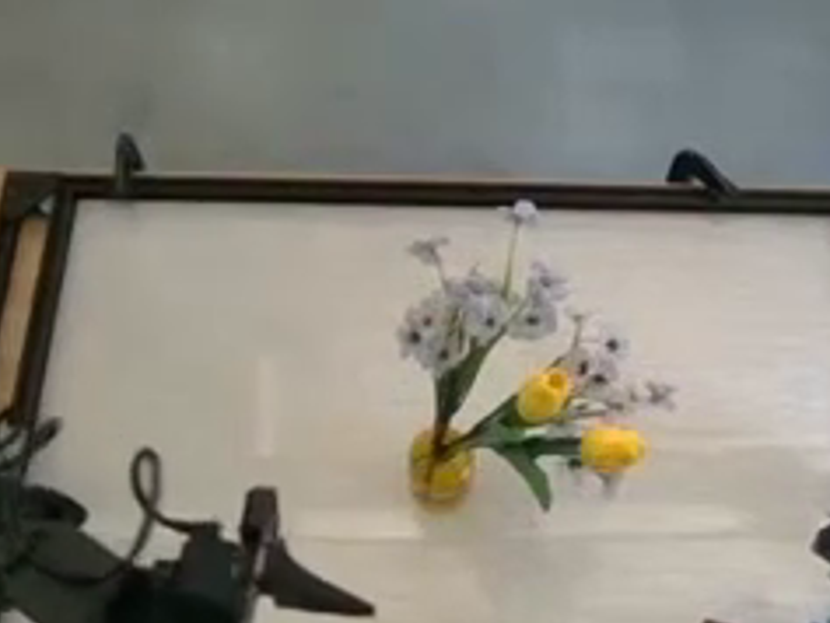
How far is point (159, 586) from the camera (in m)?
0.712
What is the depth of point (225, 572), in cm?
66.9
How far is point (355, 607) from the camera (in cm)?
73.6
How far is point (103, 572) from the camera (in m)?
0.653
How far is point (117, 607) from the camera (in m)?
0.704
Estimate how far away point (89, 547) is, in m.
0.644
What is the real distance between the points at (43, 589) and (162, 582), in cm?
9.5
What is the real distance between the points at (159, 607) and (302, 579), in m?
0.094
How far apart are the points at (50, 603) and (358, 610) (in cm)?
20.1
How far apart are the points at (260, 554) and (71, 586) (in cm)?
14.5
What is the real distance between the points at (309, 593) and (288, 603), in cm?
3.2
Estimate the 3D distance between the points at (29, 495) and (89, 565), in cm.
11.4
